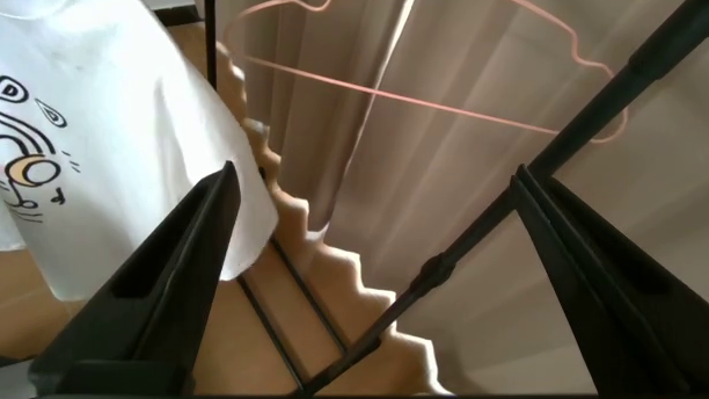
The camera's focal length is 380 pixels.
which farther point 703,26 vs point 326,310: point 326,310
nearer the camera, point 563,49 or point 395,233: point 563,49
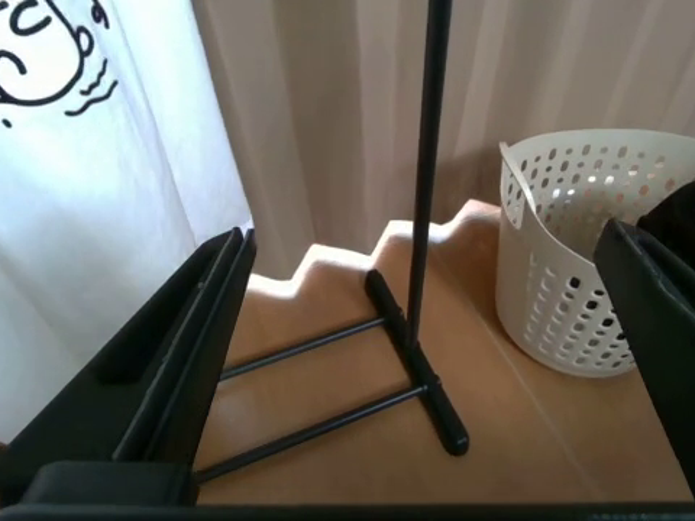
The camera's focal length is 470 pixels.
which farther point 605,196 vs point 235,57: point 605,196
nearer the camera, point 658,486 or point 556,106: point 658,486
